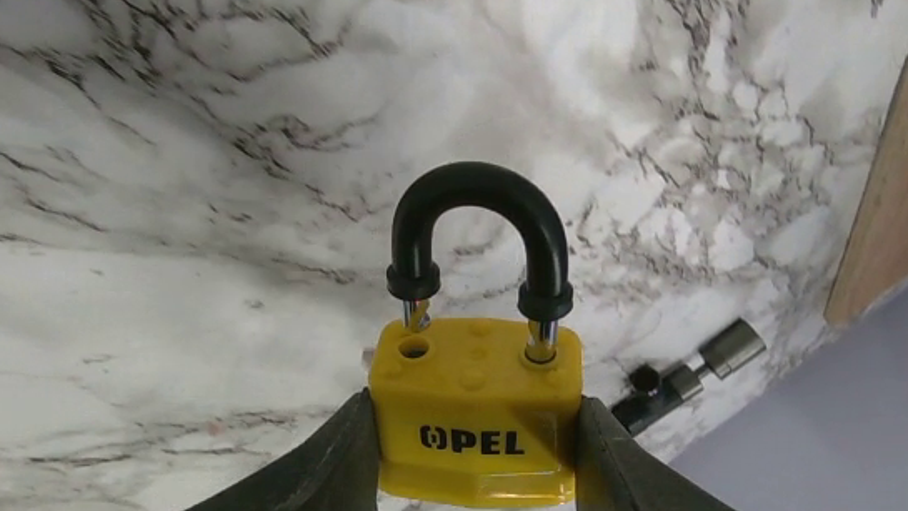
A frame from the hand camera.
How distant is the padlock at (477, 396) from the black shackle at (495, 188)?
[A] 0.011 m [B] 0.021 m [C] 0.043 m
=> [C] 0.043 m
Could you estimate how far the black shackle at (495, 188) is from the camera?
[A] 0.036 m [B] 0.193 m [C] 0.110 m [D] 0.062 m
=> [C] 0.110 m
will need to grip the padlock at (477, 396), how wide is it
[A] 0.042 m [B] 0.019 m
=> [A] 0.042 m
